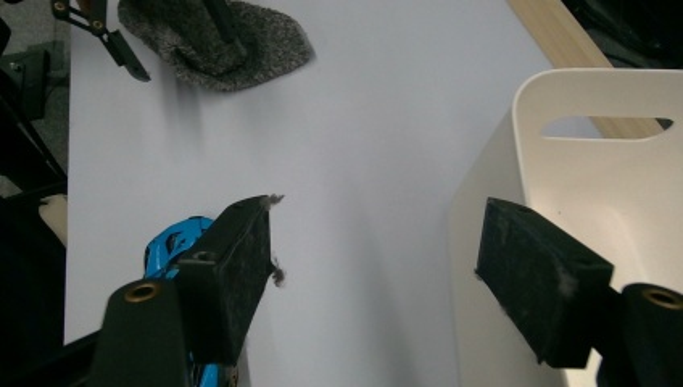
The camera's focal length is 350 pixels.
3D dist the spot at pixel x=195, y=26 to the spot at pixel x=221, y=141 = 0.124 m.
the spot at pixel x=405, y=94 depth (from camera) = 0.365 m.
lens-to-spot at pixel x=221, y=141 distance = 0.336 m.
camera-nearest of the spot at pixel x=195, y=26 and the spot at pixel x=237, y=370 = The spot at pixel x=237, y=370.
closer: the spot at pixel x=157, y=255 or the spot at pixel x=400, y=194 = The spot at pixel x=157, y=255.
camera-to-spot at pixel x=448, y=291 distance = 0.281 m.
the spot at pixel x=237, y=370 → the spot at pixel x=157, y=255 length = 0.105 m.
